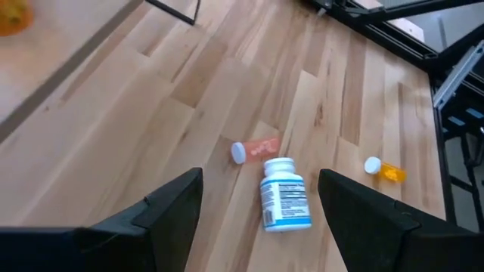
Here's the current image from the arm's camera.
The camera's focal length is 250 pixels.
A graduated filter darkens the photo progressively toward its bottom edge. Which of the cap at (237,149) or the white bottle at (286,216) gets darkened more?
The white bottle.
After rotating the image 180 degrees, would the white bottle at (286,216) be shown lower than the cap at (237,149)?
No.
